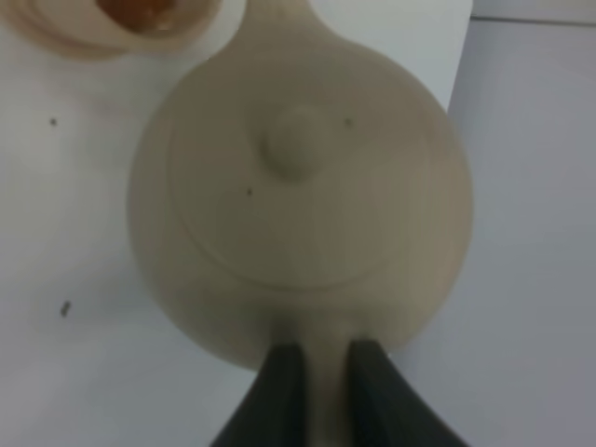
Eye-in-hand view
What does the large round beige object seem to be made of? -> It looks like smooth glazed ceramic.
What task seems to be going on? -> Handling a teapot, perhaps to pour tea
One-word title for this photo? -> Teapot
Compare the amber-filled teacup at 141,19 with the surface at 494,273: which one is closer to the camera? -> the amber-filled teacup at 141,19
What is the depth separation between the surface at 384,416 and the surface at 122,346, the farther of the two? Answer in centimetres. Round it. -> 17 cm
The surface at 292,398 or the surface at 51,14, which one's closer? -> the surface at 292,398
